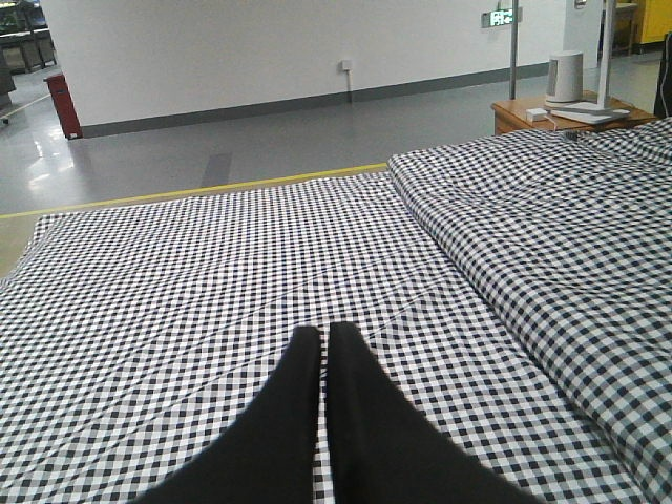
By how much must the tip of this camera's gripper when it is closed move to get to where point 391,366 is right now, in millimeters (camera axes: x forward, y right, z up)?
(668, 98, -175)

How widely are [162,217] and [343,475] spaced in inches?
56.93

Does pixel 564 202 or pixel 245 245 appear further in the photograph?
pixel 245 245

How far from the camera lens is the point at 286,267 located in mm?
1099

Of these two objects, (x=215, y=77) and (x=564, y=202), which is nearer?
(x=564, y=202)

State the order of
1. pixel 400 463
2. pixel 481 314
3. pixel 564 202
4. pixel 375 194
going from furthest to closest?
pixel 375 194 → pixel 564 202 → pixel 481 314 → pixel 400 463

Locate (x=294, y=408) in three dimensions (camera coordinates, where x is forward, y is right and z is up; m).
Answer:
(0.081, -0.005, -0.027)

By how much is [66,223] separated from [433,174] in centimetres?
103.9

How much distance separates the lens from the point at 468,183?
1.244 m

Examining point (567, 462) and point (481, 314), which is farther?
point (481, 314)

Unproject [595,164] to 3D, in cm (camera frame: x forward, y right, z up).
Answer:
(116.7, 59.9, 15.0)

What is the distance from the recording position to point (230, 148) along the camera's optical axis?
3.845 meters

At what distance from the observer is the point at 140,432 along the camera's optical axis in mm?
729

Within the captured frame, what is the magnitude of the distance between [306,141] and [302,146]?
4.70 inches

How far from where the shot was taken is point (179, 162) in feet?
12.180

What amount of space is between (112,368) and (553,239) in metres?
0.782

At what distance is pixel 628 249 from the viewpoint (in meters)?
0.840

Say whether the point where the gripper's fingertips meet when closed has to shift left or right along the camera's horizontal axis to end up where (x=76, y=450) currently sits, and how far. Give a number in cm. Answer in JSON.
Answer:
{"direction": "left", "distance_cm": 33.9}

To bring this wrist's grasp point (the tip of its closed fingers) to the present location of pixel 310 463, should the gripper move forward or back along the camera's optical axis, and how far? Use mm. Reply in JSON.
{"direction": "back", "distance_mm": 42}

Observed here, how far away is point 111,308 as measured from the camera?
1043mm

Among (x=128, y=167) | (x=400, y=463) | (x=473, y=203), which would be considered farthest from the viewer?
(x=128, y=167)

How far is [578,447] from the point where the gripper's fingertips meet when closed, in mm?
622

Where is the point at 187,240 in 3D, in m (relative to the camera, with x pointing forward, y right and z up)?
(1.287, -0.344, -0.023)

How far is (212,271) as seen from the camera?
3.693 ft

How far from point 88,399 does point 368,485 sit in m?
0.861

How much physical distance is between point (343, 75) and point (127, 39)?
6.026 feet

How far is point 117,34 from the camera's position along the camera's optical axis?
432.2 centimetres
